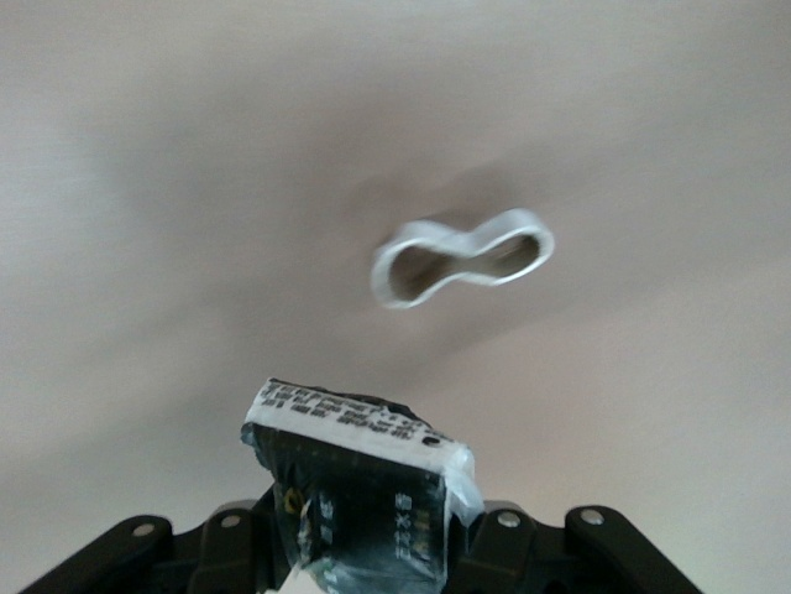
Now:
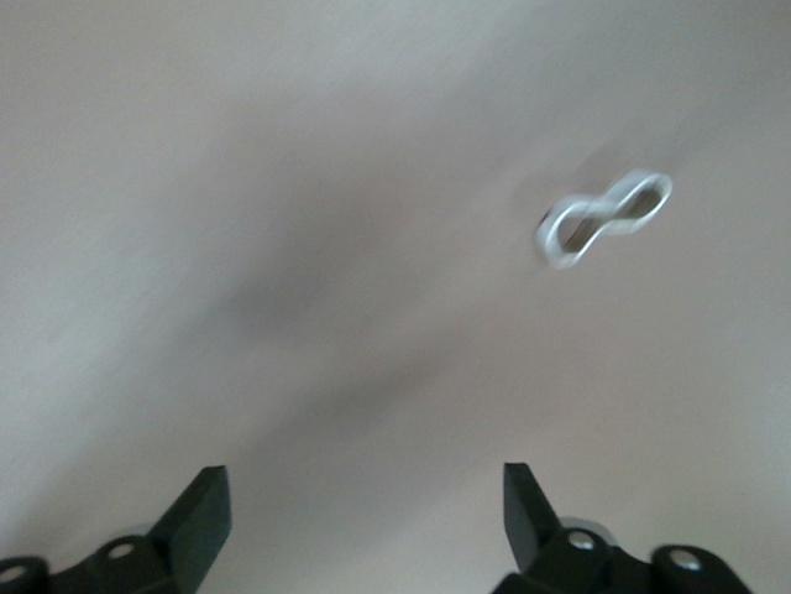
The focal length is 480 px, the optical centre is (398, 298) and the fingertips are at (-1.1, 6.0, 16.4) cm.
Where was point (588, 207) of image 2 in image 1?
[440, 243]
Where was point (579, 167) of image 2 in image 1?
[442, 185]
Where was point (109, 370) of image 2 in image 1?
out of view
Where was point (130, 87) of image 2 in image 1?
out of view
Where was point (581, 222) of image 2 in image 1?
[433, 259]
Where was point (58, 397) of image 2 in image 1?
out of view
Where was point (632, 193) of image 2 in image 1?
[502, 239]
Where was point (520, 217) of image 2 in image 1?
[357, 230]
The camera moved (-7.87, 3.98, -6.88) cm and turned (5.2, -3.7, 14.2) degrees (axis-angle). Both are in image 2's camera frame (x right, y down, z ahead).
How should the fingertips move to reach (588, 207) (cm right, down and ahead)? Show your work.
In image 1: (440, 243)
Lens distortion: small
With the camera's turn undone = (440, 243) rotated by (-5.2, 3.7, -14.2) degrees = (461, 274)
Shift in x = 461 − 588 = -127 px
Pixels from centre = 461 − 398 = 63 px
Depth = (focal length × move right − pixels from centre × move ahead) / shift = (480 × (-7.87) − 63 × (-6.88)) / (-127) = (-3777.6 − (-433.44)) / (-127) = -3344.16 / (-127) = 26.3 cm
Right of the camera = (x − centre x) × depth / focal length = (588 − 398) × 26.3 / 480 = 10.4 cm
Down from the camera = (y − centre y) × depth / focal length = (207 − 298) × 26.3 / 480 = -5.0 cm
Offset = (right, down, depth) − fingertips = (10.4, -5.0, 26.3) − (-1.1, 6.0, 16.4) = (11.5, -11.0, 9.9) cm
Would the fingertips close on that exact spot? no
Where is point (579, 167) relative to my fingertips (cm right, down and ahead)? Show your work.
In image 1: (442, 185)
Lens distortion: small
With the camera's turn undone = (442, 185) rotated by (-5.2, 3.7, -14.2) degrees = (449, 218)
Shift in x = 449 − 579 = -130 px
Pixels from centre = 449 − 398 = 51 px
Depth = (focal length × move right − pixels from centre × move ahead) / shift = (480 × (-7.87) − 51 × (-6.88)) / (-130) = (-3777.6 − (-350.88)) / (-130) = -3426.72 / (-130) = 26.4 cm
Right of the camera = (x − centre x) × depth / focal length = (579 − 398) × 26.4 / 480 = 10.0 cm
Down from the camera = (y − centre y) × depth / focal length = (167 − 298) × 26.4 / 480 = -7.2 cm
Offset = (right, down, depth) − fingertips = (10.0, -7.2, 26.4) − (-1.1, 6.0, 16.4) = (11.1, -13.2, 10.0) cm
Would the fingertips close on that exact spot? no
